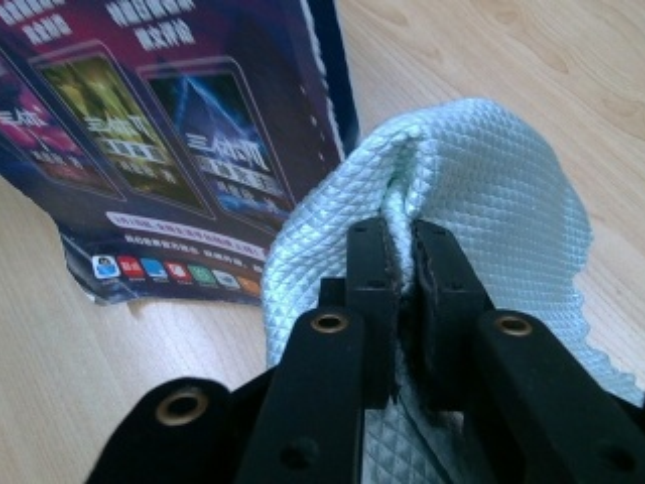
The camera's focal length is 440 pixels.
How long would a straight line from point (383, 289) to point (248, 319) be, in centimeters? Leave out the unit.
Answer:
17.8
In terms of depth, which comes first from the camera: point (539, 245) or point (383, 289)?
Answer:
point (383, 289)
How much larger is the depth of point (248, 319) than that of point (238, 111), in centimeters? Leave out the unit.
Answer:
10.6
Depth reading at point (190, 247), in centimeters? Leave out the unit.
Answer:
21.6
What margin of depth does point (140, 146) have over point (506, 406), in centimeters? Leave out the unit.
Answer:
11.0
Can you estimate how far point (238, 111) is from point (539, 245), in centimeters? Leave out the unit.
Answer:
11.2
